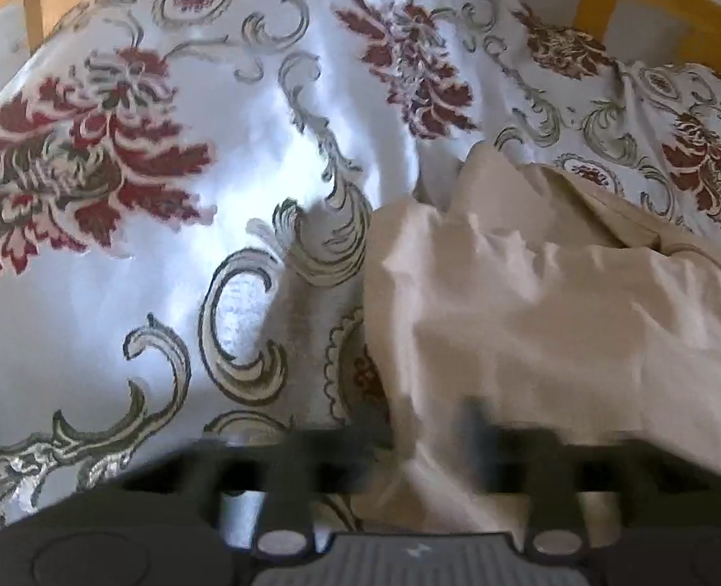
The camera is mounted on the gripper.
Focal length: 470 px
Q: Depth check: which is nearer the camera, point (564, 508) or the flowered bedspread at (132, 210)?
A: point (564, 508)
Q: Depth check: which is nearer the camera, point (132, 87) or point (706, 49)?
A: point (132, 87)
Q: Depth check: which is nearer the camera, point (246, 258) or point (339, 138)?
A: point (246, 258)
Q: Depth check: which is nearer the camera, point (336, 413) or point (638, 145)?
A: point (336, 413)
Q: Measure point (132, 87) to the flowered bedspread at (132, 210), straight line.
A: ~0.107 m
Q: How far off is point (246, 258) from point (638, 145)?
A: ~0.402 m
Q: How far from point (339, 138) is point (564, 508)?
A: ~0.273 m
